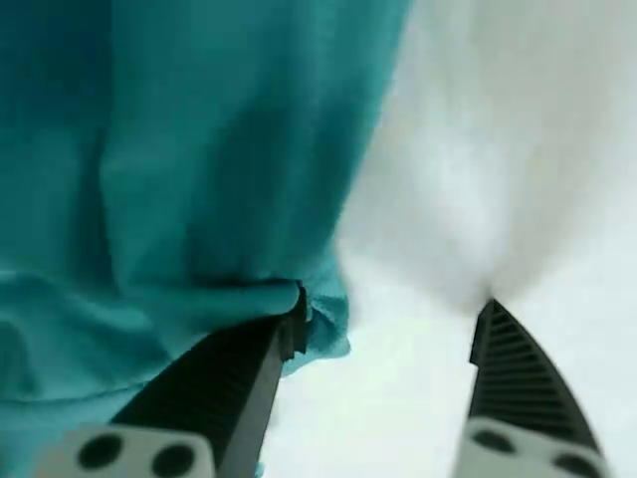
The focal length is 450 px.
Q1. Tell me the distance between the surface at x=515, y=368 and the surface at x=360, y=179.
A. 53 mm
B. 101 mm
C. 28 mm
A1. A.

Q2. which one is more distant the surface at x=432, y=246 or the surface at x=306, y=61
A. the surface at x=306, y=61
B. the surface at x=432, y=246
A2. B.

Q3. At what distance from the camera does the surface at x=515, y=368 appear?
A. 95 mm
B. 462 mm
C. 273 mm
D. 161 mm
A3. A.

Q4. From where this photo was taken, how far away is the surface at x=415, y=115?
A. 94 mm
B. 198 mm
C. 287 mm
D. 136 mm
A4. A.

